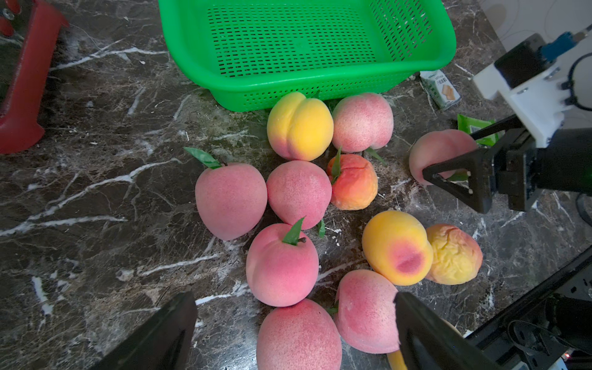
In gripper coordinates, how is the green basket at (257, 50) offset from the fingertips? [cm]
Left: 5.6 centimeters, up: 11.6 centimeters and forward: 31.6 centimeters.
gripper axis vs the leaf at (293, 236): inside 2 centimeters?
No.
How far is the pink peach at (299, 184) from the end effector fingertips? [cm]
About 13.6 centimeters.
Robot, how far forward along the gripper's axis is the leaf at (293, 236) from your fingertips? [cm]
About 10.2 centimeters.
